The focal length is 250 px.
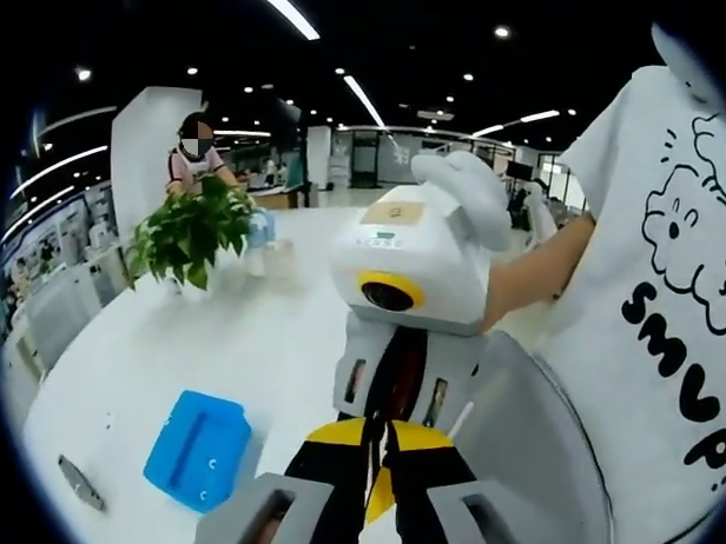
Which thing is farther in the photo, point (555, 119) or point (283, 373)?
point (555, 119)

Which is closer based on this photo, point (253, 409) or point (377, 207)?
point (377, 207)

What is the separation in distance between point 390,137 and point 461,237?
6.527m

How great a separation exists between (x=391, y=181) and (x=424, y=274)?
6426 millimetres

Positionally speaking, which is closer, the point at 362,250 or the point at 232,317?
the point at 362,250

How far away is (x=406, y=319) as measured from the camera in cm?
12.1

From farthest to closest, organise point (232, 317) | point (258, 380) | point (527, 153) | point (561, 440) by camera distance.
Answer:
1. point (527, 153)
2. point (232, 317)
3. point (258, 380)
4. point (561, 440)

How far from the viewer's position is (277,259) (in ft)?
1.944

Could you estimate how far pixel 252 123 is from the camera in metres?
4.684

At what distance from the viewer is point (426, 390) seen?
0.114 meters

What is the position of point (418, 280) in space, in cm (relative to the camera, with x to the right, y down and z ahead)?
(2.0, 0.3, 8.6)

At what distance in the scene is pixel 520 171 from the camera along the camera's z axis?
381.1 centimetres

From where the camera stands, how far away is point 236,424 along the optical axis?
0.835 feet

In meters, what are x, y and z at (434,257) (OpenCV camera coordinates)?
(0.024, -0.005, 0.081)

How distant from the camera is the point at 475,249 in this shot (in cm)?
9.4

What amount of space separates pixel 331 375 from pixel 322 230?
84.8 cm

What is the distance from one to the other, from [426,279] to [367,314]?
0.055 meters

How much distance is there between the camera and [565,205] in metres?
4.197

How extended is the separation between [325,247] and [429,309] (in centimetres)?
86.4

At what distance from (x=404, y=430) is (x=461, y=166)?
4.37 inches

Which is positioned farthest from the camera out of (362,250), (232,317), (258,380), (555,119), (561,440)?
(555,119)

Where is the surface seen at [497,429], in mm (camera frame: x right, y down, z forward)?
(156, 181, 216)

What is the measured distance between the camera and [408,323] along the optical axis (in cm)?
12.5
